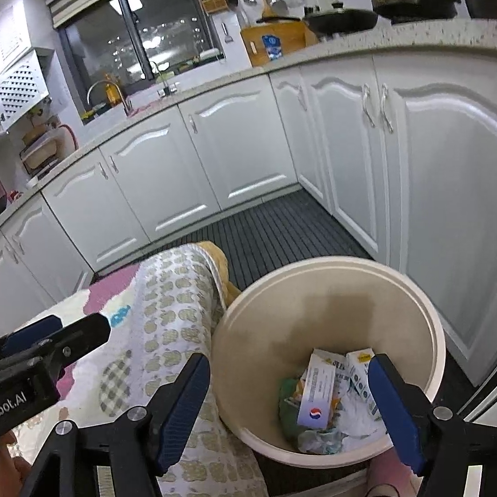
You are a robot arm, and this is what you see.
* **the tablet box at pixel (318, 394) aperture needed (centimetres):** 5
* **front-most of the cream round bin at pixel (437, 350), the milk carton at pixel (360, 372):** cream round bin
